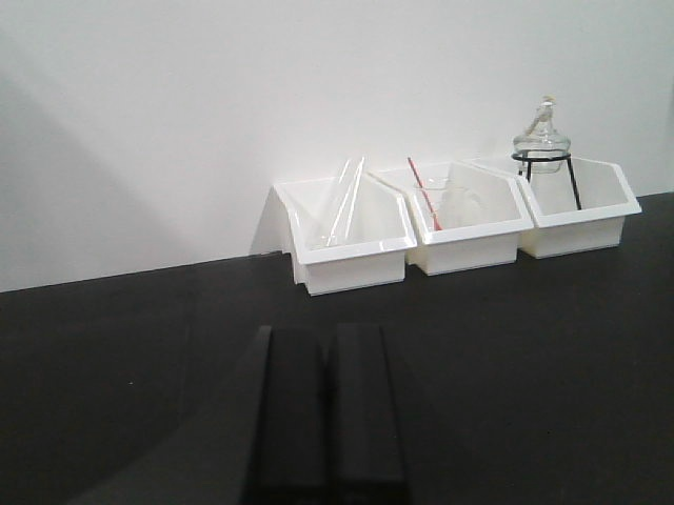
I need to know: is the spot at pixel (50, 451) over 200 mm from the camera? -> Yes
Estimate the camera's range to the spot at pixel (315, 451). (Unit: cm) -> Approx. 7.9 cm
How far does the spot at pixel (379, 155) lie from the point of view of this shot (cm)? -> Approx. 85.3 cm
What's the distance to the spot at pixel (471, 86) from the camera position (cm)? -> Approx. 85.4 cm
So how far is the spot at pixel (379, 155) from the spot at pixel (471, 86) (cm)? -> Approx. 18.7 cm
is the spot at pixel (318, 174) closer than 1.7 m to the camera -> Yes
